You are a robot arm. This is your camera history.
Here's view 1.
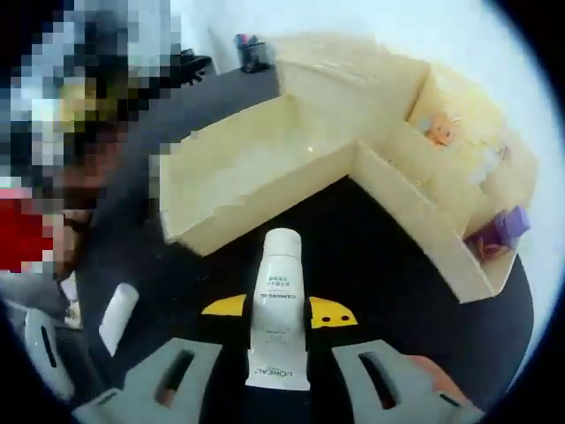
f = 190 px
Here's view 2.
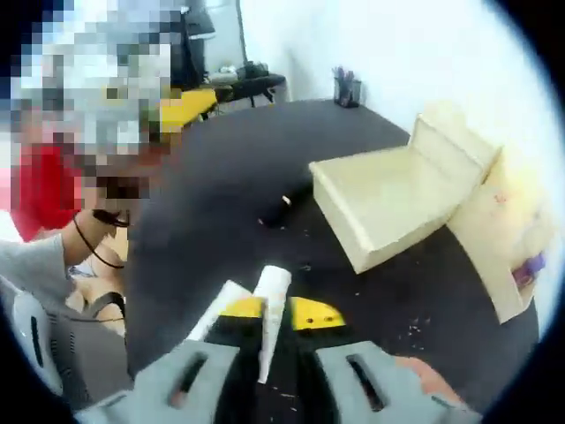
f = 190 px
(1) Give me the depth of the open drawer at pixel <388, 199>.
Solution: approx. 17.5cm
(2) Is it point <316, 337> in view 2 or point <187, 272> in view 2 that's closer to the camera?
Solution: point <316, 337> in view 2
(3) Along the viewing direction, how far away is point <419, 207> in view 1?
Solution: approx. 13.8cm
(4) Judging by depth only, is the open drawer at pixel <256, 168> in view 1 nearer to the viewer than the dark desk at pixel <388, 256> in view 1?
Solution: no
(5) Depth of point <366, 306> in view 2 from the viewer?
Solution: approx. 15.7cm
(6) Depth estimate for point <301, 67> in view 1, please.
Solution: approx. 16.0cm
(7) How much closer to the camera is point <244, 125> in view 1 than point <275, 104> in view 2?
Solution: 34.7cm
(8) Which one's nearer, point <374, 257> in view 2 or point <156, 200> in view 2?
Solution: point <374, 257> in view 2
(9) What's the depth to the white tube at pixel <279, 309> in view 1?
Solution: approx. 9.3cm
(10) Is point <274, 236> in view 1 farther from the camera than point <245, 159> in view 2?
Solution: no
